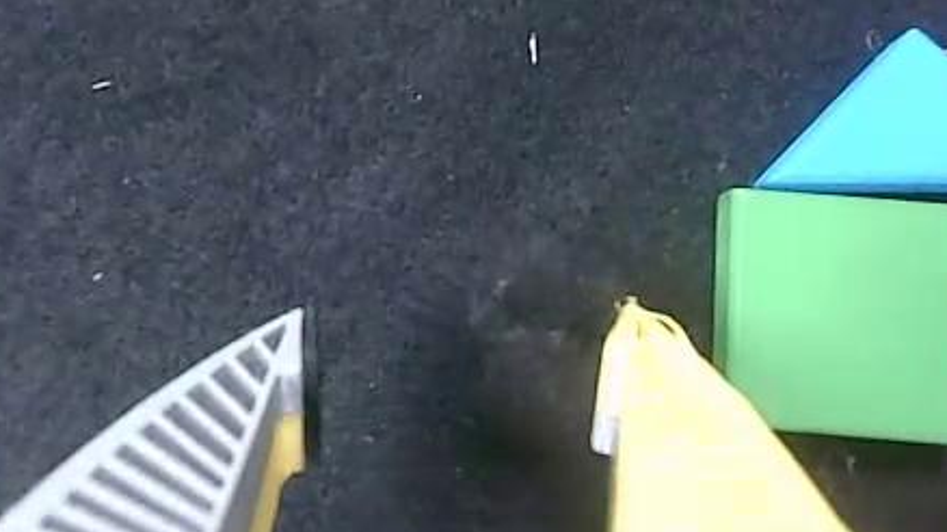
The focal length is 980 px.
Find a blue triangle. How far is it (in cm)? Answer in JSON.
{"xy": [917, 126], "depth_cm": 14.9}
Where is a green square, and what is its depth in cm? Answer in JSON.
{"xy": [842, 290], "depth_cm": 14.6}
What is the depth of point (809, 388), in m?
0.144
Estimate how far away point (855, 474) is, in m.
0.150
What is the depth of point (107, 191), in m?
0.155
